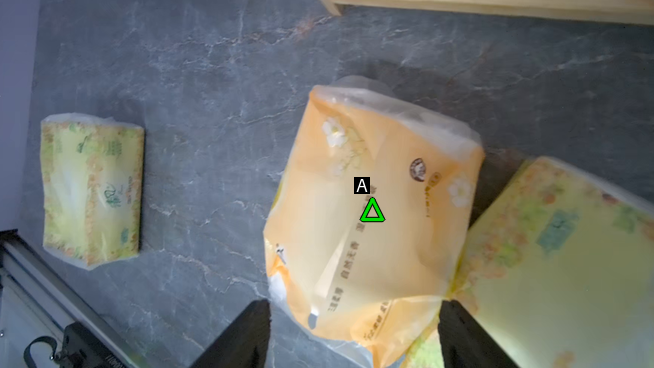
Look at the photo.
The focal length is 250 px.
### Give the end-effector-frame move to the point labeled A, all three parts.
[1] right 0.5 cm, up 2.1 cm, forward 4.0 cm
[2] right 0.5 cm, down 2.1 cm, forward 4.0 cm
1

